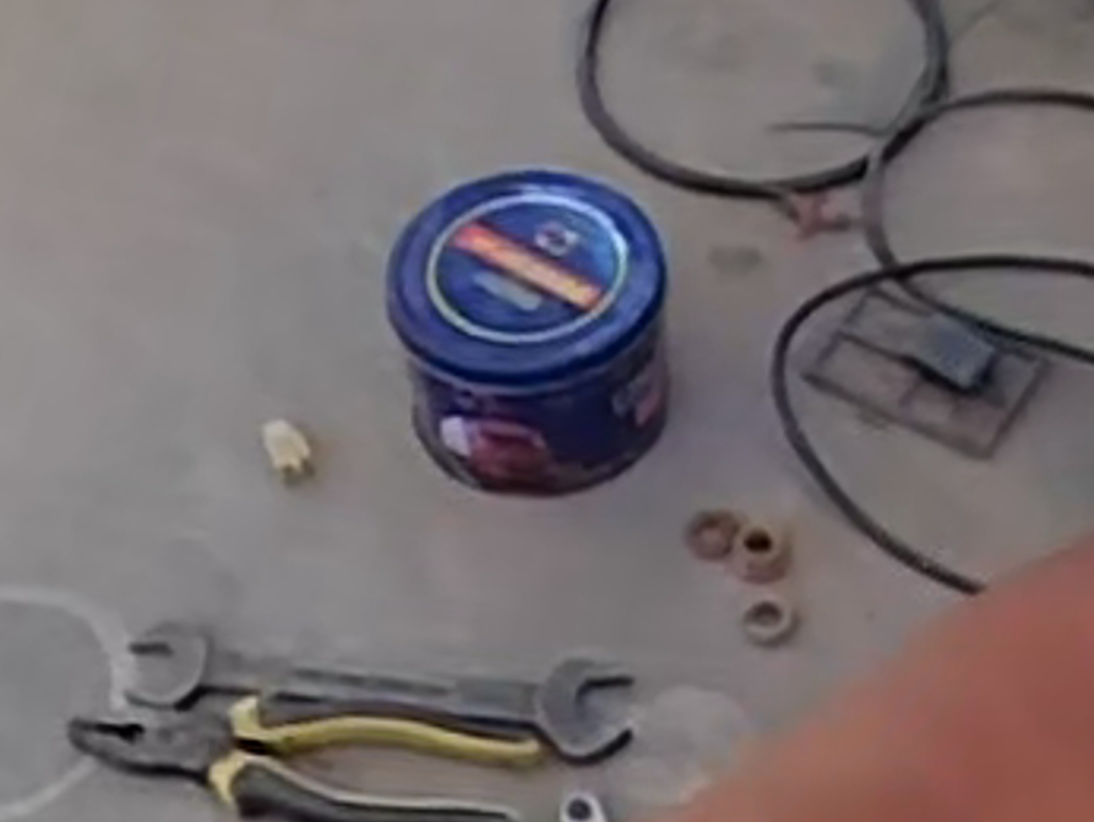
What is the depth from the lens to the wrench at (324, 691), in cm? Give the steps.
Opposite edges: (129, 678), (628, 720)
True size parallel to the image plane ≈ 21.7 cm
Size in the image = √((628 - 129)² + (720 - 678)²) = 501 px
Focal length ≈ 2070 px
Distance from the camera = focal length · true size / size in the image = 2070 · 21.7 / 501 = 89.7 cm
